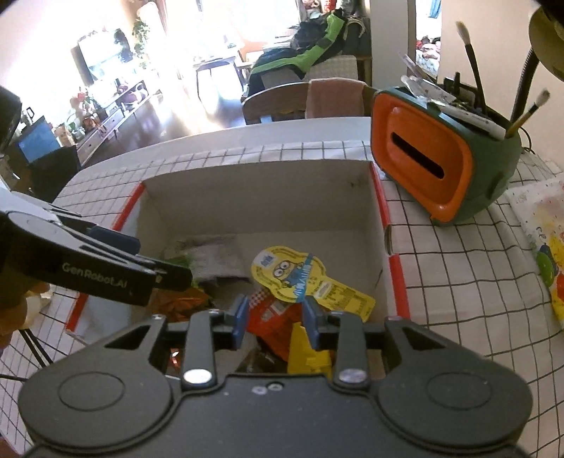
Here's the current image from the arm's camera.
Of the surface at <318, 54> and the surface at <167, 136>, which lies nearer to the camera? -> the surface at <318, 54>
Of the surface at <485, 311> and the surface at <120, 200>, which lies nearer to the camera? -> the surface at <485, 311>
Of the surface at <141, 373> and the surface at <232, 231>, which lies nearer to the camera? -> the surface at <141, 373>
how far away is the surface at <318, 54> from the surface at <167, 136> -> 72.2 inches
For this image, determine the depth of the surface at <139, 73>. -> 126.7 inches
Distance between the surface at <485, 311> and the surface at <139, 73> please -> 189.3 inches
